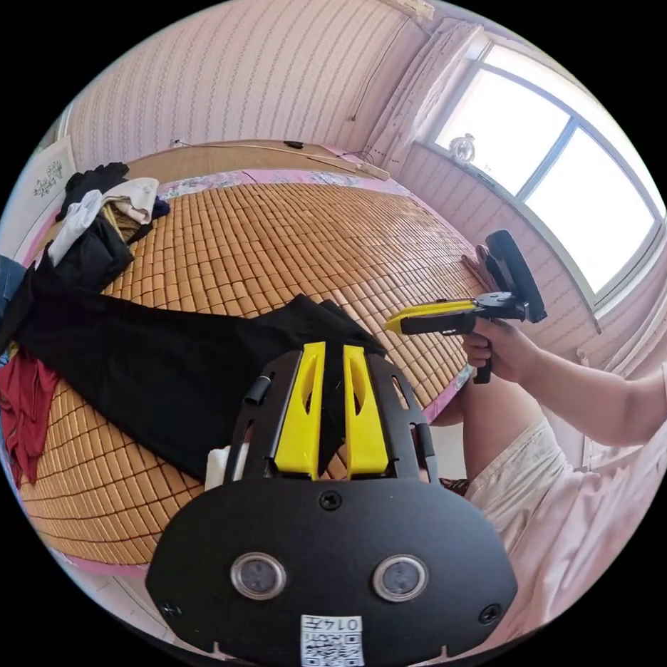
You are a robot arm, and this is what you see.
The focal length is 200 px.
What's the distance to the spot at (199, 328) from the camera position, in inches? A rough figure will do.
10 inches.
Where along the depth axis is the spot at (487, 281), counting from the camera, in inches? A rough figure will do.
25 inches.
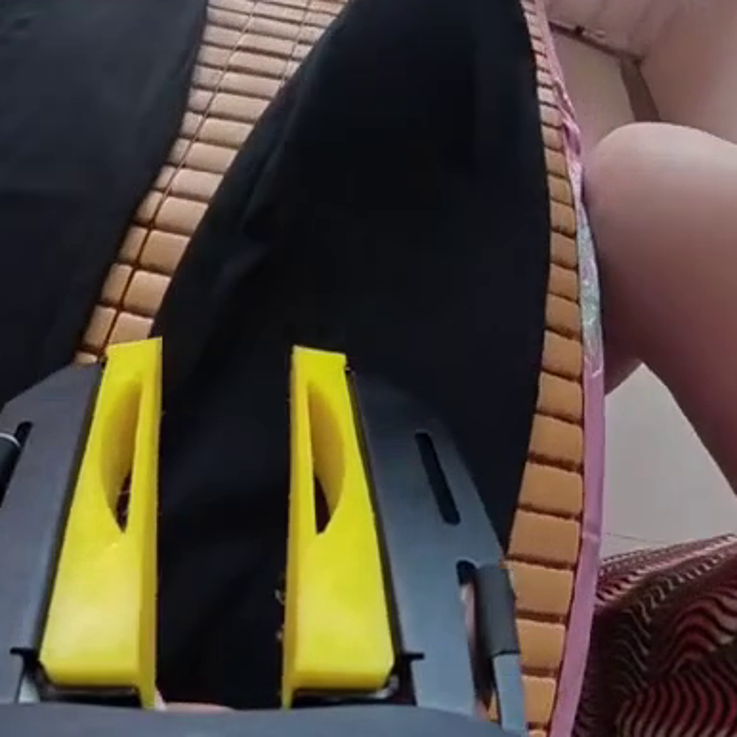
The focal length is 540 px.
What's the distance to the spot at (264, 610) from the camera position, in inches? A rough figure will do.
8 inches.
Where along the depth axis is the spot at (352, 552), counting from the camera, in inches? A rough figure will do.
3 inches.
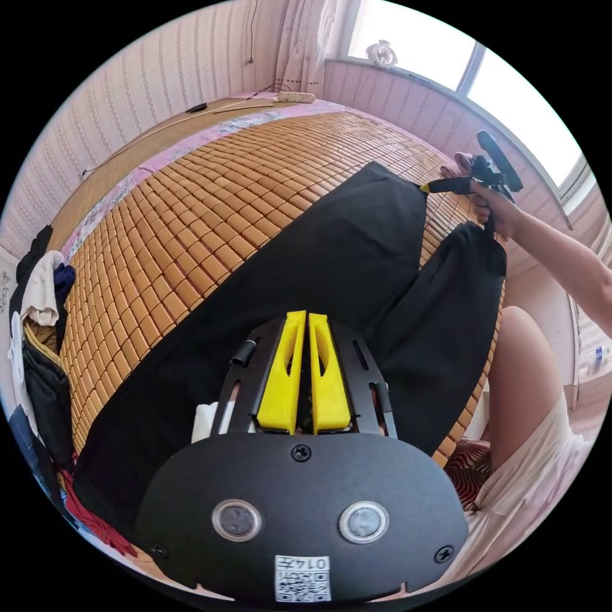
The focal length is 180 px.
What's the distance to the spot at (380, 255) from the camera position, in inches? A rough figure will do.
9 inches.
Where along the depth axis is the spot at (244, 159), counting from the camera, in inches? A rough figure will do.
11 inches.
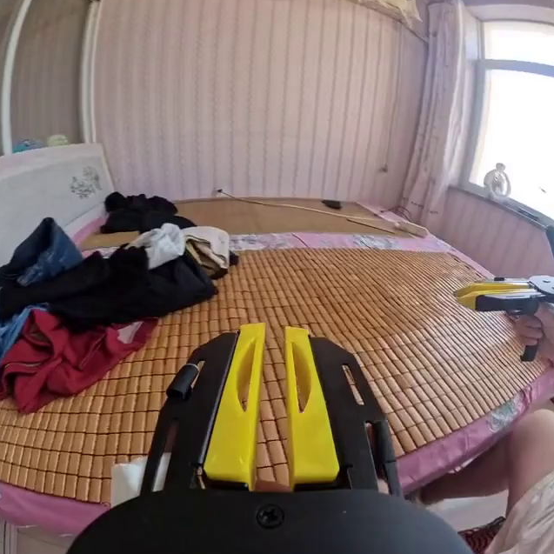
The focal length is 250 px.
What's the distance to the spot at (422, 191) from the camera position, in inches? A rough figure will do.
71 inches.
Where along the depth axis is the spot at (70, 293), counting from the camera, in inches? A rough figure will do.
19 inches.
